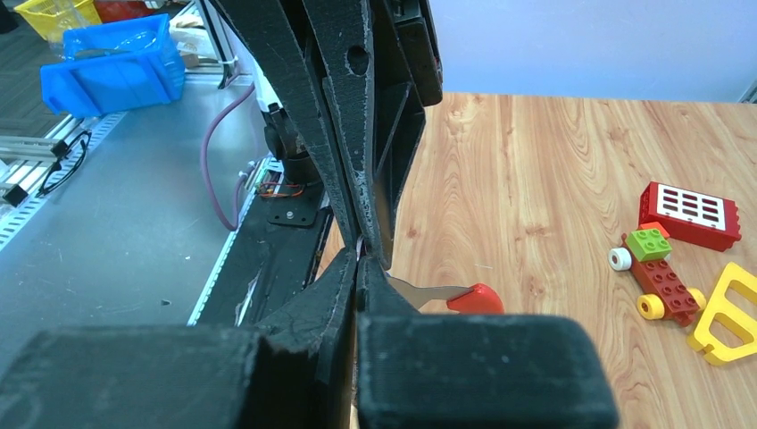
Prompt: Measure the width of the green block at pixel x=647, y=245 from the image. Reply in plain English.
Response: The green block at pixel x=647, y=245 is roughly 0.039 meters across.

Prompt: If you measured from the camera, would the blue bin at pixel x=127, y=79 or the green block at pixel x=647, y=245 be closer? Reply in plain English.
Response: Comparing the blue bin at pixel x=127, y=79 and the green block at pixel x=647, y=245, the smaller distance from the camera belongs to the green block.

